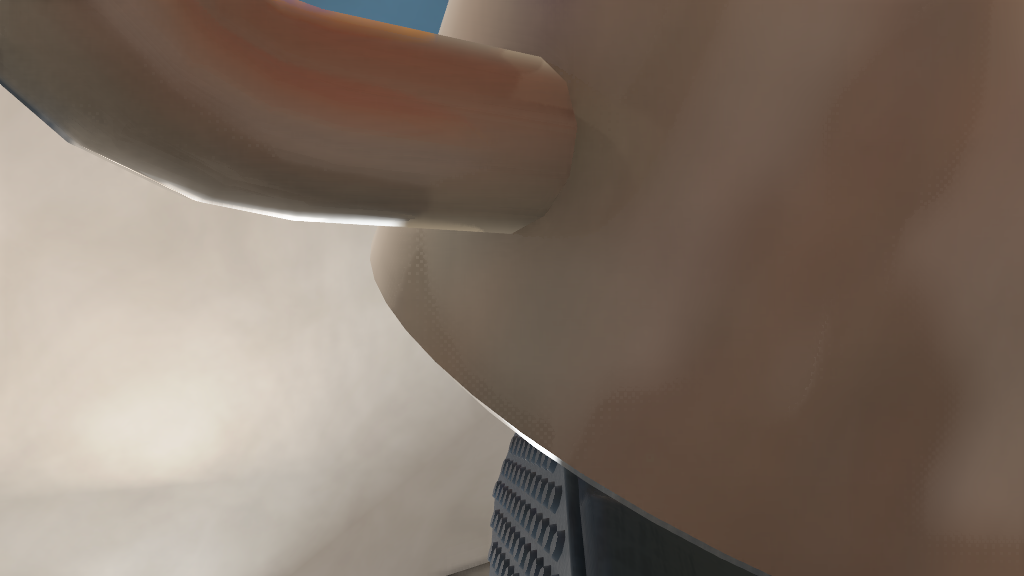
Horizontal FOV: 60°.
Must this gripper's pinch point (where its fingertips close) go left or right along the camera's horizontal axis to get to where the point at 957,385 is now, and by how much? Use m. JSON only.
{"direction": "right", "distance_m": 0.020}

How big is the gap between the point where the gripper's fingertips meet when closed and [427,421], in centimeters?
235.7

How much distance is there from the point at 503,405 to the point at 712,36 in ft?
0.08

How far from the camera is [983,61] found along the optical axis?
40mm

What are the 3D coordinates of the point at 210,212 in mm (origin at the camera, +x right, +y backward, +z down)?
(-584, -1729, -146)

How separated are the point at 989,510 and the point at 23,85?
48 mm

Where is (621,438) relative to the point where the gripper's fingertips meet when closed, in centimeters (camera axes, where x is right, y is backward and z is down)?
(0.5, 9.4, -1.1)

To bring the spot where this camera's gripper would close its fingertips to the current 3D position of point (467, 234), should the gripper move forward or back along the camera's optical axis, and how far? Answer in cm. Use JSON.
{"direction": "back", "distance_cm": 8.6}

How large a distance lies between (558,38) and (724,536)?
0.03 metres

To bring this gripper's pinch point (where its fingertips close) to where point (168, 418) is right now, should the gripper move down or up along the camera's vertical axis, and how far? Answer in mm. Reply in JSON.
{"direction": "down", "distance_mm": 255}

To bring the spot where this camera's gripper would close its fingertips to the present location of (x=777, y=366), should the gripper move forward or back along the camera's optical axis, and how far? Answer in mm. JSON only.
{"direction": "back", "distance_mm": 98}

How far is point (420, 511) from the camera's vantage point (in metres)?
2.63

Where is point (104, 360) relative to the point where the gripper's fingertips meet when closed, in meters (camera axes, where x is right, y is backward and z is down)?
(-0.784, -1.572, 0.120)

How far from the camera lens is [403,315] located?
0.208 ft

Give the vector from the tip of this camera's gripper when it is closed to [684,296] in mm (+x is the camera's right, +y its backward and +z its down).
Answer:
(8, 96, -19)

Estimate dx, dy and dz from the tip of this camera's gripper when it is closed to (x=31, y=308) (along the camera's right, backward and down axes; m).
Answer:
(-0.849, -1.431, 0.017)

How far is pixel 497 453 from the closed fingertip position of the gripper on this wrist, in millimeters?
2667

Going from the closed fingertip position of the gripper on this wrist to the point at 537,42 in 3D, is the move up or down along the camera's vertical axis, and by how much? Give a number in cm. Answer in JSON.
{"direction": "up", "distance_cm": 3.4}

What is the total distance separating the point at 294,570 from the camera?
236.3 cm

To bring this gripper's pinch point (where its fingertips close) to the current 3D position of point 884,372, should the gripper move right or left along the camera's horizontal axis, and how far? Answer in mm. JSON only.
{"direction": "right", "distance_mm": 17}
